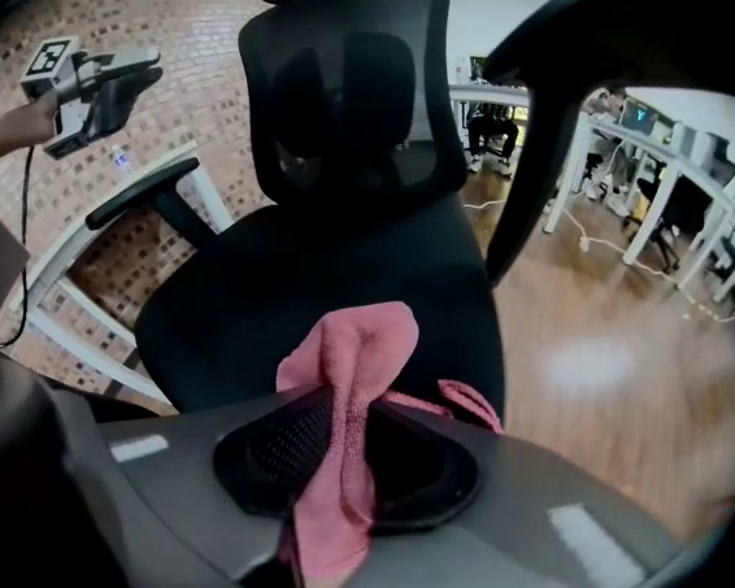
- the point at (487, 213) or the point at (364, 374) farther away: The point at (487, 213).
- camera depth of the point at (239, 201): 112.8 cm.
- farther one between the cloth seen at (357, 342) and the point at (533, 268): The point at (533, 268).
